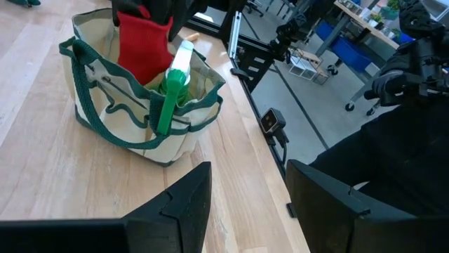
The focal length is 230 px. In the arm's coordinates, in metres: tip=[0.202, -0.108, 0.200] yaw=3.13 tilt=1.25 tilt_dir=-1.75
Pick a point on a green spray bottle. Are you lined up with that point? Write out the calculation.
Green spray bottle: at (170, 95)
Spot straight below the gripper: below the picture
Offset right in the picture ≈ -0.043 m
Offset up in the picture ≈ 0.106 m
Picture right, in the arm's axes = (cos(yaw), sin(yaw)) = (cos(3.13), sin(3.13)) = (-1.000, 0.012)
Picture up, in the arm's axes = (-sin(yaw), cos(yaw)) = (-0.012, -1.000)
Move = offset right · picture right + offset up · picture up = -0.043 · (-1.000, 0.012) + 0.106 · (-0.012, -1.000) = (0.042, -0.107) m
Target = tip + move = (0.202, -0.108) + (0.042, -0.107) = (0.244, -0.215) m
Distance to move = √(0.042² + (-0.107)²) = 0.115 m
Lined up (within 0.02 m)? 0.115 ≥ 0.02, so no
